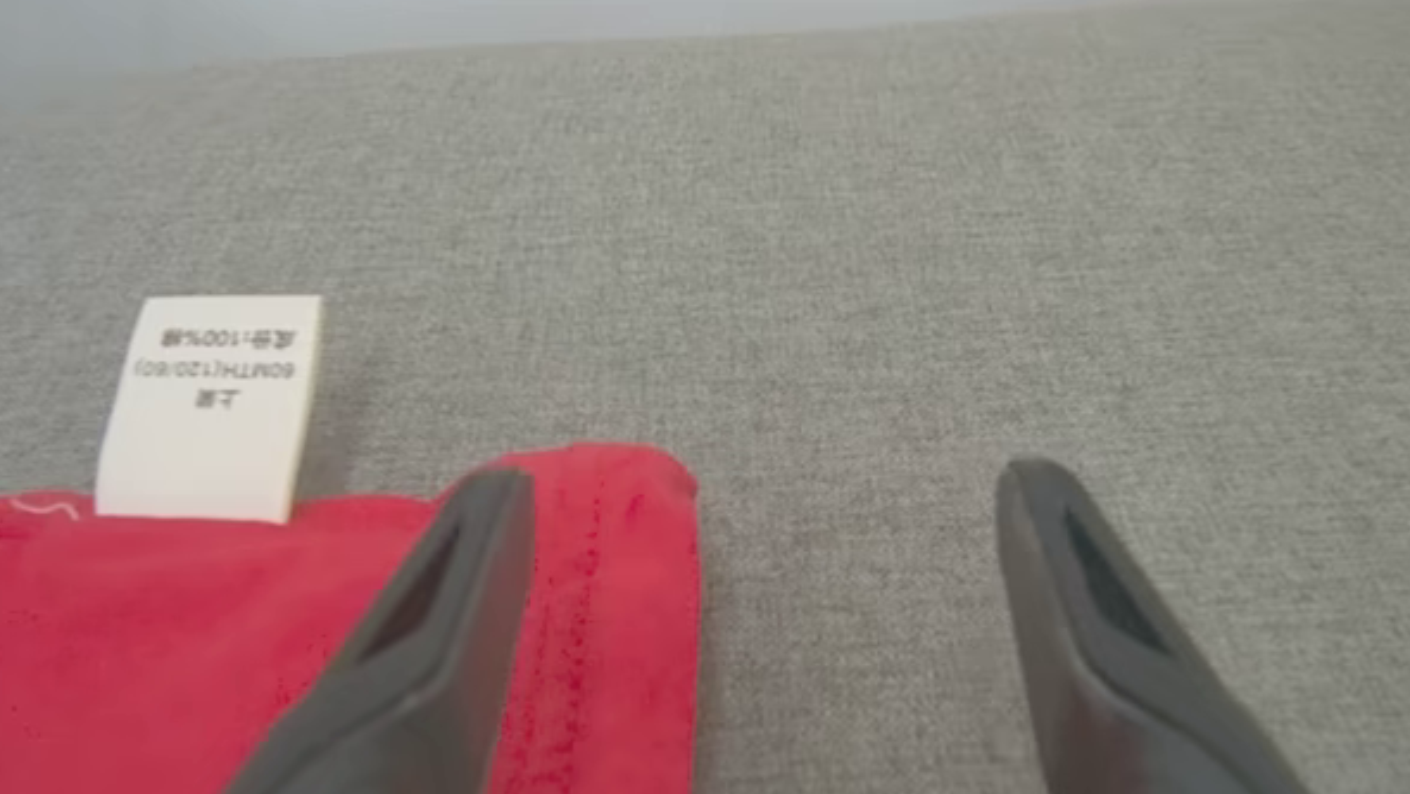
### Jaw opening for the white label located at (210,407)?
The white label located at (210,407): about 26 mm.

